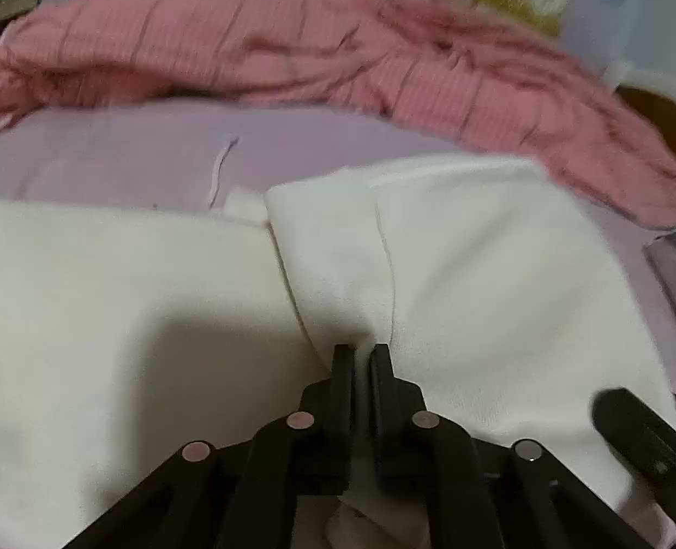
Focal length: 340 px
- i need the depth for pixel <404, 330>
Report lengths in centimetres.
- approximately 12.4cm
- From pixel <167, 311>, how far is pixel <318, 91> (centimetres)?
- approximately 42.6cm
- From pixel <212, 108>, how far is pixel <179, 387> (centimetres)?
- approximately 39.4cm
